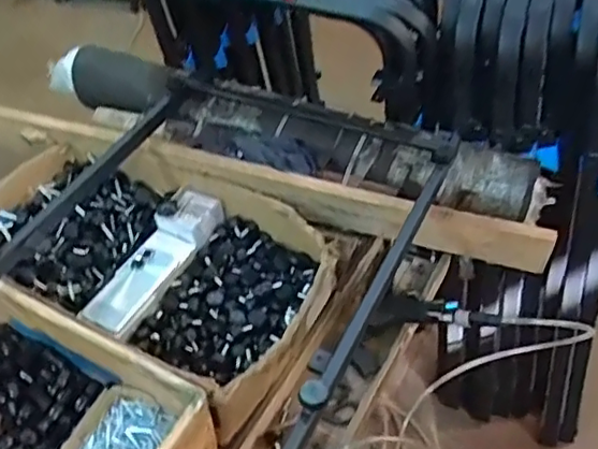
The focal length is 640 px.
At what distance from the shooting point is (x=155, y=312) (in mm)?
976

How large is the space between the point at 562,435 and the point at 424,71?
0.99m

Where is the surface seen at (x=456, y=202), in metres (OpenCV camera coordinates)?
(0.247, -0.035, 1.014)

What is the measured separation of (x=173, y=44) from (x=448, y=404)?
3.568 feet

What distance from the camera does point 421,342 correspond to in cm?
165.9

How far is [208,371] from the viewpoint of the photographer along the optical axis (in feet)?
2.94

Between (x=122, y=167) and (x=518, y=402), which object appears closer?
(x=122, y=167)

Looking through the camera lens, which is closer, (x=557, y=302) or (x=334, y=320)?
(x=334, y=320)

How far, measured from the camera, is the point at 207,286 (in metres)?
1.01

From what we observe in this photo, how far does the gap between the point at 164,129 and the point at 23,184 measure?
279 mm

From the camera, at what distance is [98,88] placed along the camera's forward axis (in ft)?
4.30

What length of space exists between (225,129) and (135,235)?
0.25 m

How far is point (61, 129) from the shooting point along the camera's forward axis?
3.845 ft

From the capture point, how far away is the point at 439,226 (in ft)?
3.12

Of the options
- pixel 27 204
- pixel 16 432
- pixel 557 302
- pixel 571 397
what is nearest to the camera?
pixel 16 432

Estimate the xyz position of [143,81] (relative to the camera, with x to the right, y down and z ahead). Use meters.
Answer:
(-0.298, -0.274, 1.218)

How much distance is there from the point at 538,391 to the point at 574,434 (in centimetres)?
16.0

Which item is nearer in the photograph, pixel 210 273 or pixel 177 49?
pixel 210 273

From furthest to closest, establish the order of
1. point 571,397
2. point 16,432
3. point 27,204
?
point 571,397 → point 27,204 → point 16,432

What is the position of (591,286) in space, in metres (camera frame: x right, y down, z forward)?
(0.509, 0.108, 1.136)

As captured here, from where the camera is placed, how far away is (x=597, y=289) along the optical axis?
1.14 metres

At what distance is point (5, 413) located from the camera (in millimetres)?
902

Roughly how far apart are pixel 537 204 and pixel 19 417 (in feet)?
2.67
